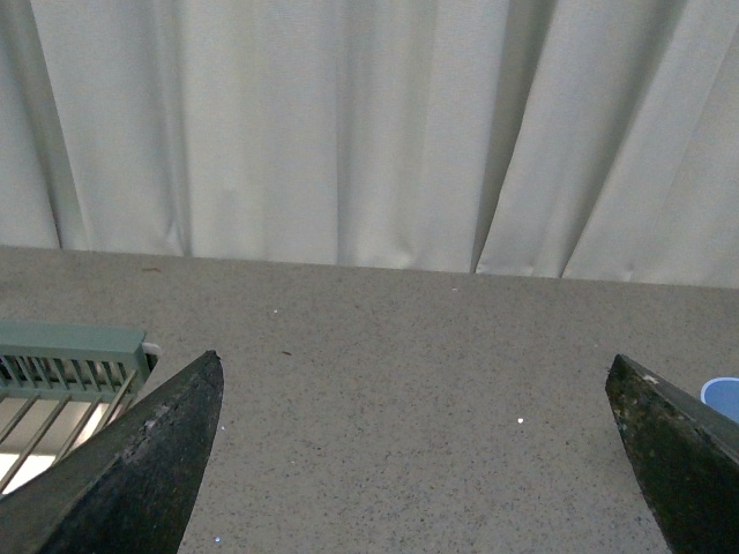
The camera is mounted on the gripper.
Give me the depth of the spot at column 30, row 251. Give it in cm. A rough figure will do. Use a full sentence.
The spot at column 30, row 251 is at a depth of 63 centimeters.
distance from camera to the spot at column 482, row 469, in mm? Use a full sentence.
In camera coordinates, the spot at column 482, row 469 has a depth of 396 millimeters.
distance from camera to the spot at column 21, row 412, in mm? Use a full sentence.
The distance between the lens and the spot at column 21, row 412 is 466 millimeters.
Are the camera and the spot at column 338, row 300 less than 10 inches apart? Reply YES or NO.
NO.
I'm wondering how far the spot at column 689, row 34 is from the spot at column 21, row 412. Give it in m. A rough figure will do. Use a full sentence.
A string stretched from the spot at column 21, row 412 to the spot at column 689, row 34 would measure 0.79 meters.
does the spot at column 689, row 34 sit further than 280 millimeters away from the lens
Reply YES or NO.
YES.
